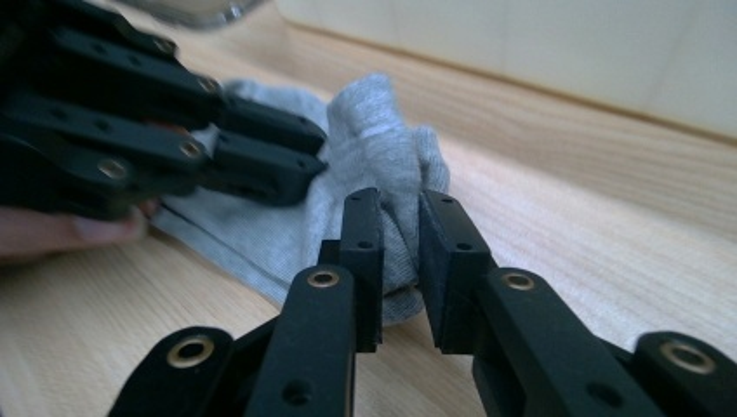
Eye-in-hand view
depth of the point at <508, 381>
Measured from the camera, the point at <508, 381> is 2.5 in away.
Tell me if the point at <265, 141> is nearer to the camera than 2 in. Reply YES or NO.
NO
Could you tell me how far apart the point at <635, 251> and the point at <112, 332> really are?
The distance separating the point at <635, 251> and the point at <112, 332> is roughly 7.1 in.
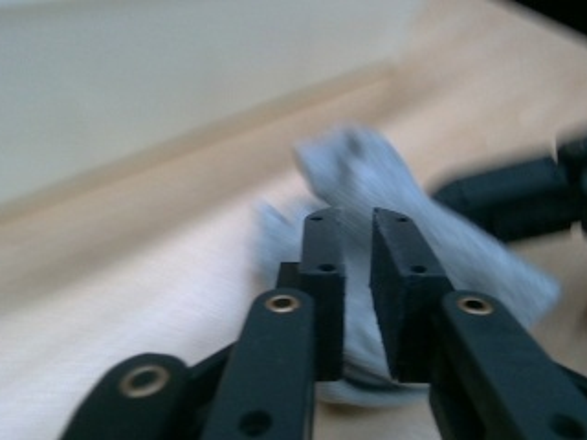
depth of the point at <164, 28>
Measured from the camera, the point at <164, 28> is 5.5 in away.
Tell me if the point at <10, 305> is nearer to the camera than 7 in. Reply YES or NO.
YES
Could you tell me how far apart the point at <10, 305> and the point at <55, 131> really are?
The distance separating the point at <10, 305> and the point at <55, 131> is roughly 2.3 in.
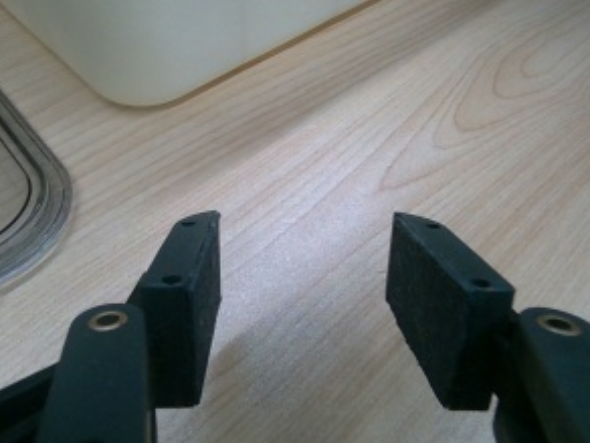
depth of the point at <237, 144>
Measured from the camera, the point at <237, 144> is 6.4 in away.
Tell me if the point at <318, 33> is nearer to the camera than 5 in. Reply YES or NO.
NO
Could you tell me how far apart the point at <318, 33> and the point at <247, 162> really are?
The distance separating the point at <318, 33> and the point at <247, 162> is roughly 3.6 in.
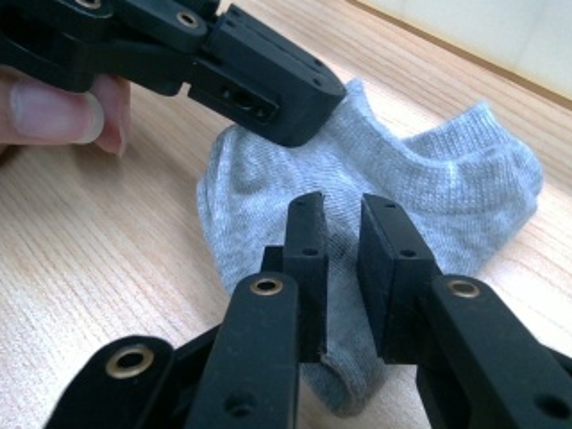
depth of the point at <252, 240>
Measured from the camera, the point at <252, 240> is 3.9 in away.
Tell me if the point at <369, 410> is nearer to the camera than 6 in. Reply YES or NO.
YES
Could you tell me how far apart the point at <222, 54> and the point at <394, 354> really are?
The distance separating the point at <222, 54> and the point at <394, 354> is roughly 3.2 in.
